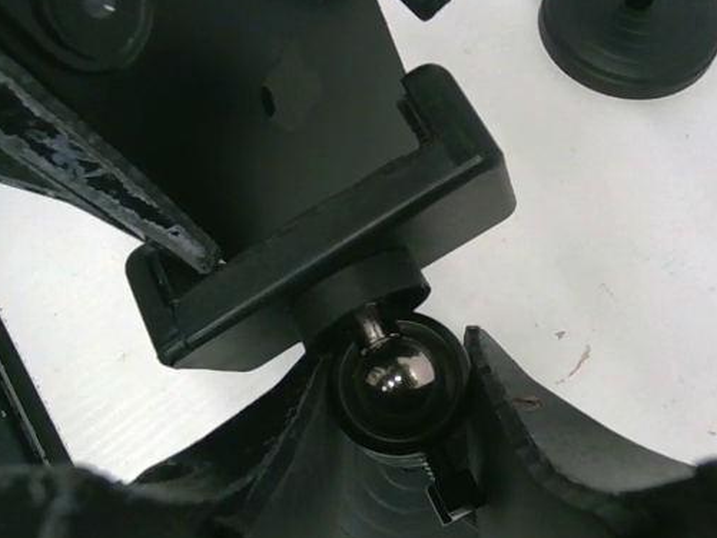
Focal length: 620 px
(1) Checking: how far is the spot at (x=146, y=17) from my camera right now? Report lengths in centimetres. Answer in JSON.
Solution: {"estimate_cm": 10}
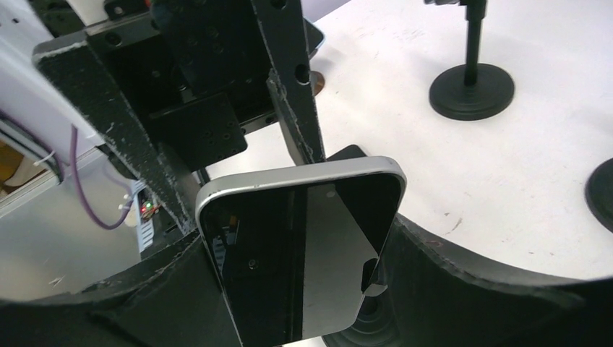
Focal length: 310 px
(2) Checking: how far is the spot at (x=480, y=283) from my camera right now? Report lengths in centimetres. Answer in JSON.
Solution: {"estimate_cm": 7}
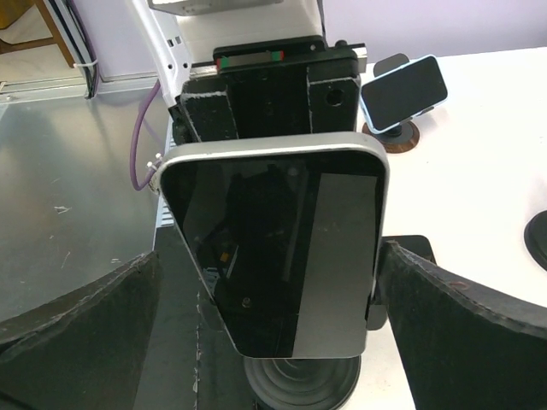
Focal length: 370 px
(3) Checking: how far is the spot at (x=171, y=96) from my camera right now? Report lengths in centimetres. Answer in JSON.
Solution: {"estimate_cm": 47}
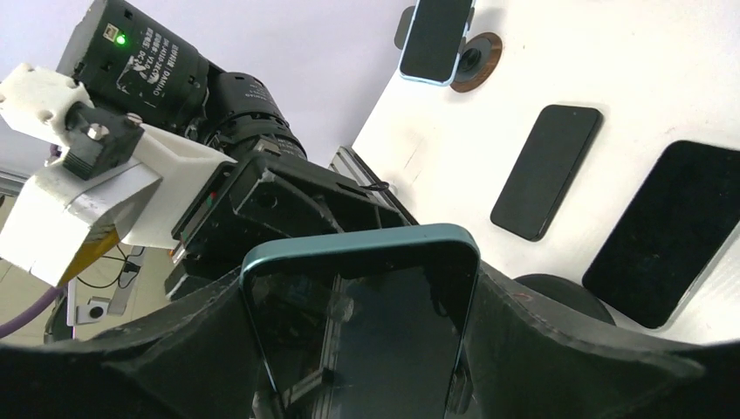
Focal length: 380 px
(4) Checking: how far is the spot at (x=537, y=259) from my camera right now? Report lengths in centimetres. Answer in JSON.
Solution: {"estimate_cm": 38}
